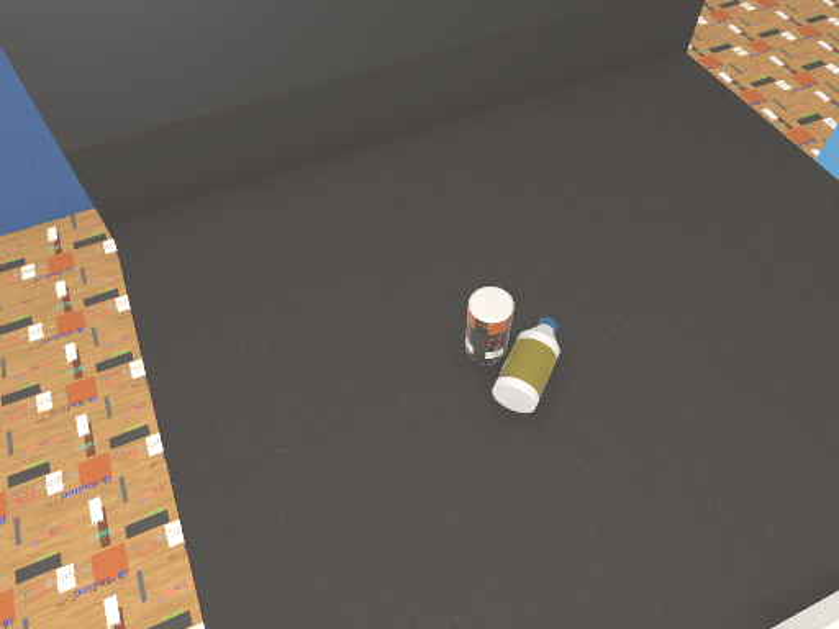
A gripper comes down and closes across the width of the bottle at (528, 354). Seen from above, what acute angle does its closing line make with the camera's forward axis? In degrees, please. about 64 deg
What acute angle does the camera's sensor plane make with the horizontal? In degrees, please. about 36 deg
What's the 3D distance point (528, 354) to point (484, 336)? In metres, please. about 0.070 m
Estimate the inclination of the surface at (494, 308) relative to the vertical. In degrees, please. about 89 deg
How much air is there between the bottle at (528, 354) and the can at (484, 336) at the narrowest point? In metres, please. about 0.010 m
